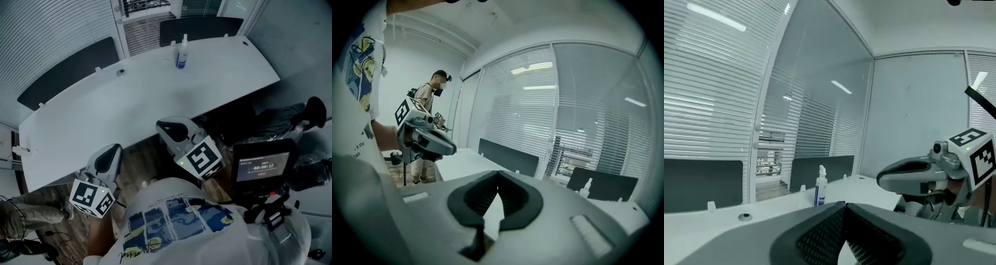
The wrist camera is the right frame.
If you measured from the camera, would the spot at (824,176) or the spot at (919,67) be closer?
spot at (824,176)
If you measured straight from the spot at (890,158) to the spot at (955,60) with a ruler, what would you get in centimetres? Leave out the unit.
145.5
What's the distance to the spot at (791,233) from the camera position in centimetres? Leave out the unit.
6.0
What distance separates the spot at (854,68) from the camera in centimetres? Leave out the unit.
140.6
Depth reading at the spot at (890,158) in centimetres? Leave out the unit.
142.9
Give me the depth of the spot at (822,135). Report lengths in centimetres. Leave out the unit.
112.9
